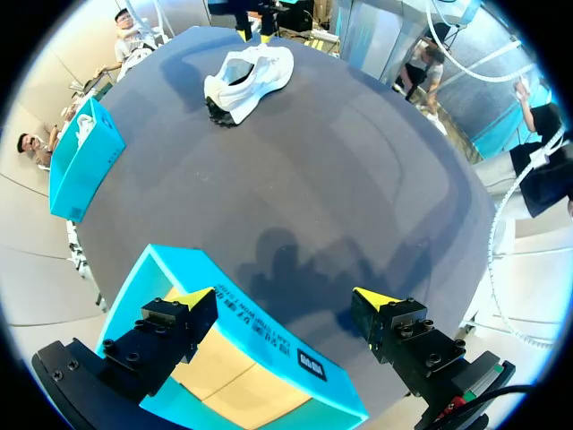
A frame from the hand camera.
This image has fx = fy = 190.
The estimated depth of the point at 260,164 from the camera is 34.7 cm.
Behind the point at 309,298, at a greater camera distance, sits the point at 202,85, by 10.4 cm.
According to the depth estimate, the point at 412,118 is 37.3 cm from the camera.
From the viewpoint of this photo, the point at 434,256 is 30.7 cm away.
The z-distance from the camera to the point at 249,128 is 36.4 cm.
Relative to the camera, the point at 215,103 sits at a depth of 31.3 cm.
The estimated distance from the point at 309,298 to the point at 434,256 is 28.5 cm.
